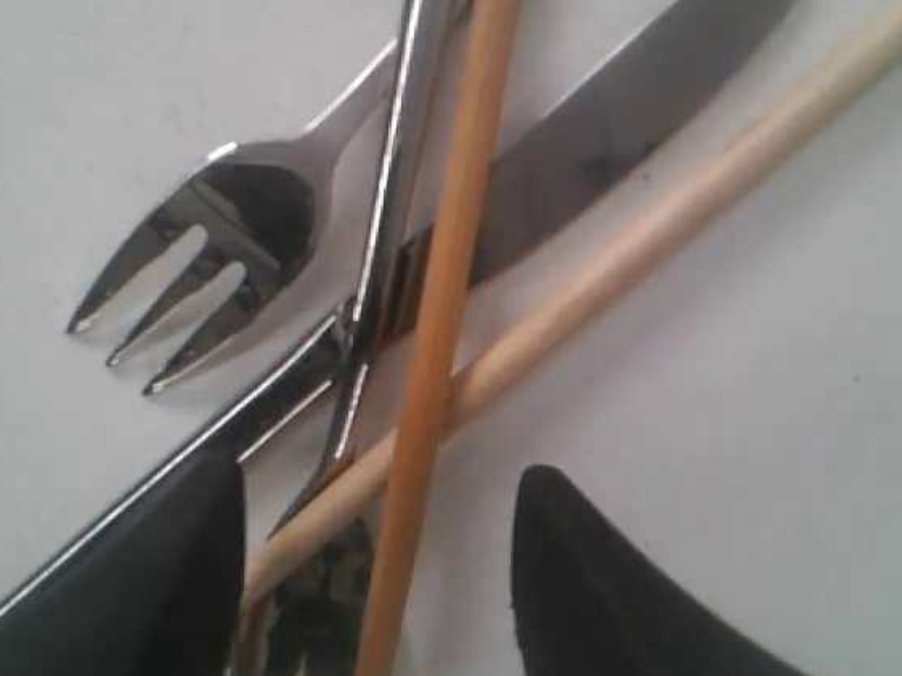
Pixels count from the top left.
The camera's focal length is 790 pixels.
Prompt: State the lateral offset of the fork at [257, 196] with respect to the gripper tips. (Unit: metres) No need to be exact.
Response: left by 0.02 metres

Prompt: how far from the wooden chopstick at [493, 24] are the gripper tips right now
(Unit: metres) No need to be exact.
Response: 0.08 metres

Prompt: Estimate the camera's range to the fork at [257, 196]. (Unit: metres) No need to be exact.
Response: 0.13 metres

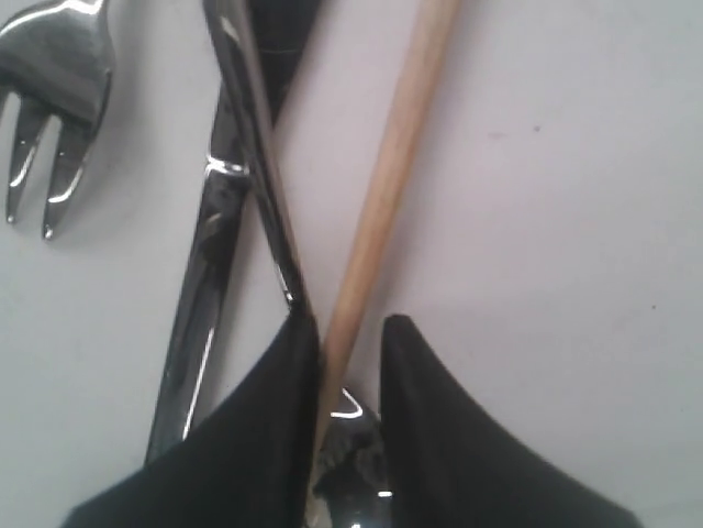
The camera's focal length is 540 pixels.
Prompt: State the lateral offset of the fork at [57, 54] with respect to the gripper tips. (Unit: metres) No need to be exact.
Response: left by 0.06 metres

Prompt: Estimate the camera's range to the fork at [57, 54]. (Unit: metres) No need to be exact.
Response: 0.11 metres

